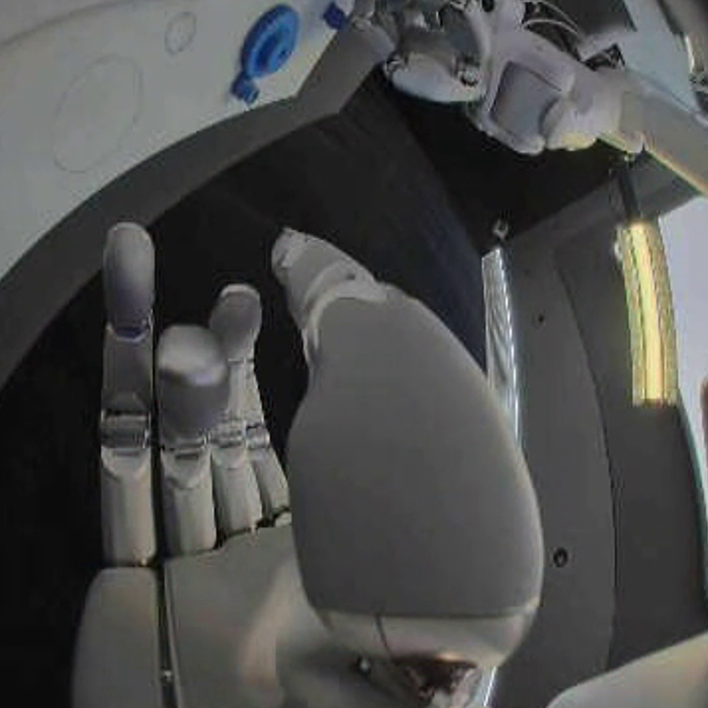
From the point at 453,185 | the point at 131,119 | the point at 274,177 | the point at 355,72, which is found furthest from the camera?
the point at 453,185

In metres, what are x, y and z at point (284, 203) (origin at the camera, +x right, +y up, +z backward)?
(-0.255, 0.475, -0.952)

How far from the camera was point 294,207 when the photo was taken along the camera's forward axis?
0.988 m

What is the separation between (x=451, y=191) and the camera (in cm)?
211.1

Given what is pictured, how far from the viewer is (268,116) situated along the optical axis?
0.302 metres

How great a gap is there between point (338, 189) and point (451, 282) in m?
1.060

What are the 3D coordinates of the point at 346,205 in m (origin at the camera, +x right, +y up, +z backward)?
(-0.023, 0.569, -1.207)

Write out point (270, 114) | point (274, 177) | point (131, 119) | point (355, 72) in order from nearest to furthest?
point (131, 119)
point (270, 114)
point (355, 72)
point (274, 177)

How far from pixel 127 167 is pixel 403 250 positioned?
1481 millimetres

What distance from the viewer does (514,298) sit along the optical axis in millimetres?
1930

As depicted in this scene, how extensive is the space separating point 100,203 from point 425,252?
173.3cm

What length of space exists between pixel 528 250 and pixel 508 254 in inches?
7.28

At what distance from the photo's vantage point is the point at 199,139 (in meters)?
0.202

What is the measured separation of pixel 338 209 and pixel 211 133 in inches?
39.81

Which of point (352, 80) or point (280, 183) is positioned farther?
point (280, 183)

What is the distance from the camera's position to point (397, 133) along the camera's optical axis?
169.3 cm

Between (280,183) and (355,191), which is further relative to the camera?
(355,191)

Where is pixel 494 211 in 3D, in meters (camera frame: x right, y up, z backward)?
(1.251, 0.980, -2.074)

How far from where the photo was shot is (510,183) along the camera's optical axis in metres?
1.900

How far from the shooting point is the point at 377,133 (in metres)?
1.513

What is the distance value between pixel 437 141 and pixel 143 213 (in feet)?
7.608

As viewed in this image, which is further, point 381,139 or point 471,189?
point 471,189

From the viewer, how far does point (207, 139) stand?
0.215 m
